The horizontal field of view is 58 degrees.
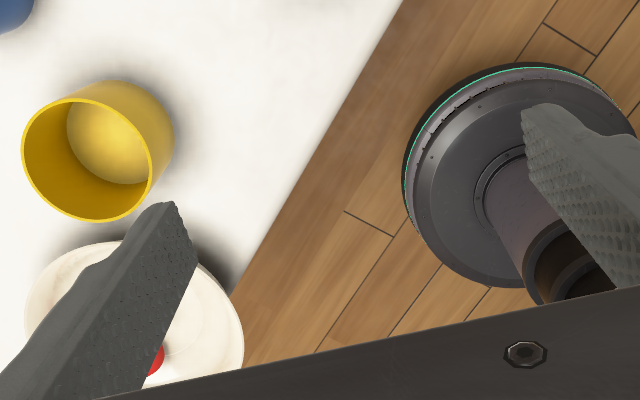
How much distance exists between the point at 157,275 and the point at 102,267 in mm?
16

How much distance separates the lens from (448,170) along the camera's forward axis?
1032 mm

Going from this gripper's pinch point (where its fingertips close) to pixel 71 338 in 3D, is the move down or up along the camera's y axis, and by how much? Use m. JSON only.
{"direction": "down", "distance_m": 0.032}

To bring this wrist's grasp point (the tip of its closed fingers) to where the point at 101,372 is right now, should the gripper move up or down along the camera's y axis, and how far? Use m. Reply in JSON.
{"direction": "down", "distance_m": 0.040}

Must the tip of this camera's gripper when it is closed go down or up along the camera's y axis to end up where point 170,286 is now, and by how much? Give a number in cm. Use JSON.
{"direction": "down", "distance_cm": 2.8}

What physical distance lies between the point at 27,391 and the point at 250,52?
1.448 feet

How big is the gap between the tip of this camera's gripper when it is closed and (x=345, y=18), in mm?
352

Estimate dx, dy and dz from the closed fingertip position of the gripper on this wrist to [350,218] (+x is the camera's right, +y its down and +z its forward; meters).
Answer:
(0.063, 0.047, 1.189)

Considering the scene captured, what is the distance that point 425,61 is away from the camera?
1.222 meters

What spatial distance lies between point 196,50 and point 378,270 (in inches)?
39.14

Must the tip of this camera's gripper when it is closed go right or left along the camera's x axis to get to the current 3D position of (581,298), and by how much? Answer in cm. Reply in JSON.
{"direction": "right", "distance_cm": 2.3}

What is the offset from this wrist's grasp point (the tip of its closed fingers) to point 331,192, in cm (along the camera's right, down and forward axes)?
(1.7, -1.4, 116.4)

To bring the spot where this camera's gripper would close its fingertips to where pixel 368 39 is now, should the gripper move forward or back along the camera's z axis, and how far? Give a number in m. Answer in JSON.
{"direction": "forward", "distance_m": 0.324}

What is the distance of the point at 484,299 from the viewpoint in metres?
1.451

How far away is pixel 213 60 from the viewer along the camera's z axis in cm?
52.0

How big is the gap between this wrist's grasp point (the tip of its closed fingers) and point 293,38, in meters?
0.355

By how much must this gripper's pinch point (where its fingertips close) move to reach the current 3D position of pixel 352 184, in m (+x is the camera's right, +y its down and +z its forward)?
(0.066, -0.033, 1.154)

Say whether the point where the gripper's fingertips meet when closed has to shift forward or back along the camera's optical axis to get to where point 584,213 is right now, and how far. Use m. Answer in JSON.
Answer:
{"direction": "back", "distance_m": 0.053}

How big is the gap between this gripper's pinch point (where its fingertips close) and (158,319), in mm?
70

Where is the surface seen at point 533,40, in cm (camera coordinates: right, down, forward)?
(44.0, -32.9, 119.8)
